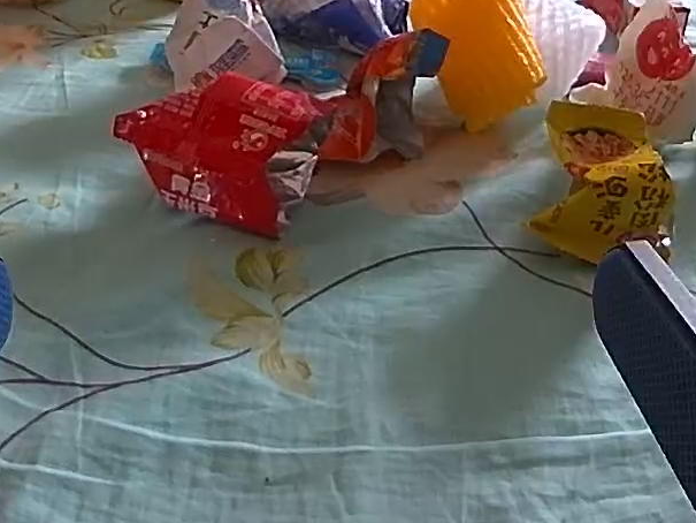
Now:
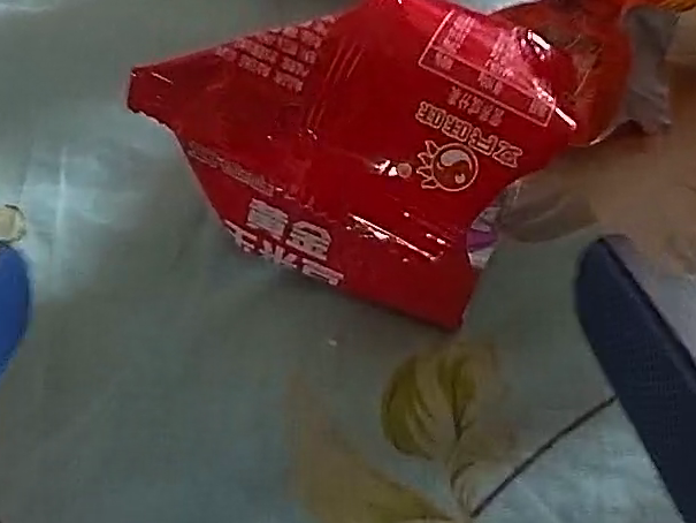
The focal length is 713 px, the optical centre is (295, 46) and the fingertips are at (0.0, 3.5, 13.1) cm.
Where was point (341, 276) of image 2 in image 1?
[216, 209]
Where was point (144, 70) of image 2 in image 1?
[118, 117]
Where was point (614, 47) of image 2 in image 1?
[364, 103]
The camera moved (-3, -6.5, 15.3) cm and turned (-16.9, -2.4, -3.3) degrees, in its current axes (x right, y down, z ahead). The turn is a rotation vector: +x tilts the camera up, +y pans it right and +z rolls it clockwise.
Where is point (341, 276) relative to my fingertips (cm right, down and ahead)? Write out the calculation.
Match in image 1: (216, 209)
Lens distortion: small
Without the rotation = (216, 209) rotated by (16.9, 2.4, 3.3) degrees = (245, -8)
Parallax in y = -8 - 276 = -284 px
Pixels from centre = -8 - 46 = -54 px
Depth = (focal length * move down - pixels from centre * move ahead) / parallax = (713 * (-6.5) - (-54) * 15.3) / (-284) = (-4634.5 - (-826.2)) / (-284) = -3808.3 / (-284) = 13.4 cm
Right of the camera: about 0.9 cm
Down from the camera: about 4.5 cm
Offset = (right, down, depth) - fingertips = (0.9, 4.5, 13.4) - (0.0, 3.5, 13.1) = (0.9, 1.0, 0.3) cm
Is that point where the fingertips would close? maybe
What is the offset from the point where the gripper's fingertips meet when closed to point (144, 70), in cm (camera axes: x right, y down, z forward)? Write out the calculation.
Match in image 1: (118, 117)
Lens distortion: small
Without the rotation = (118, 117) rotated by (16.9, 2.4, 3.3) degrees = (149, -105)
Parallax in y = -105 - 70 = -175 px
Pixels from centre = -105 - 46 = -151 px
Depth = (focal length * move down - pixels from centre * move ahead) / parallax = (713 * (-6.5) - (-151) * 15.3) / (-175) = (-4634.5 - (-2310.3)) / (-175) = -2324.2 / (-175) = 13.3 cm
Right of the camera = (x - centre x) * depth / focal length = (144 - 295) * 13.3 / 713 = -2.8 cm
Down from the camera = (y - centre y) * depth / focal length = (70 - 46) * 13.3 / 713 = 0.4 cm
Offset = (right, down, depth) - fingertips = (-2.8, 0.4, 13.3) - (0.0, 3.5, 13.1) = (-2.8, -3.1, 0.2) cm
Is that point where the fingertips would close? no
